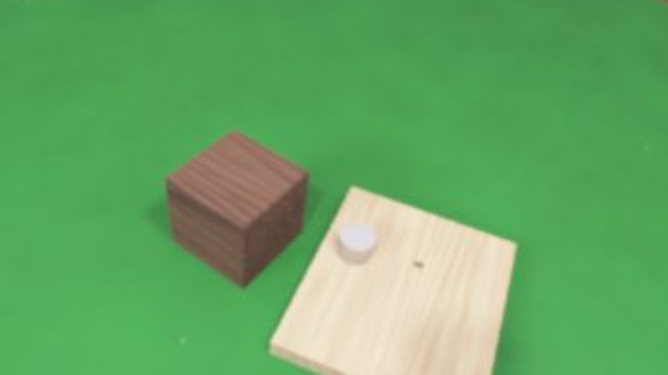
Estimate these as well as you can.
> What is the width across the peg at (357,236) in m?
0.02
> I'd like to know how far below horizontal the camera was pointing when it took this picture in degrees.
44
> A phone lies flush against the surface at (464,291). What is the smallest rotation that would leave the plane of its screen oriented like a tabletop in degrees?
0
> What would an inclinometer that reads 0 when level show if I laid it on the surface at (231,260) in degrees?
90
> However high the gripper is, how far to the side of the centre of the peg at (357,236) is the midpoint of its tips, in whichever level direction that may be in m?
0.15
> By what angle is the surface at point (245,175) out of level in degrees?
0
